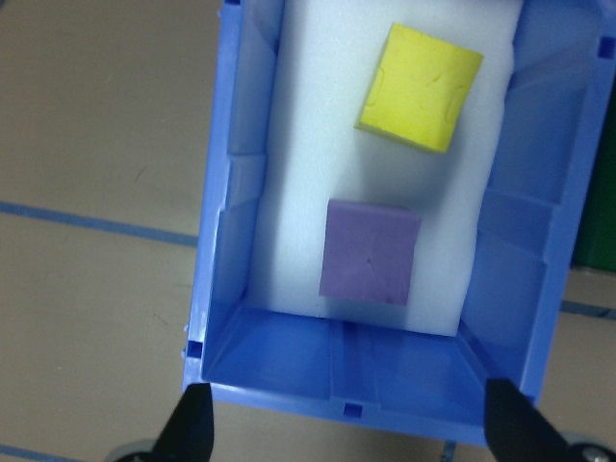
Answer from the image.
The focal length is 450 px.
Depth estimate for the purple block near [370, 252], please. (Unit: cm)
28.7
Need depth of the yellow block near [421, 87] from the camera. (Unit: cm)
27.3
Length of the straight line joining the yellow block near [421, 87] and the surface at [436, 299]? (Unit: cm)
16.6
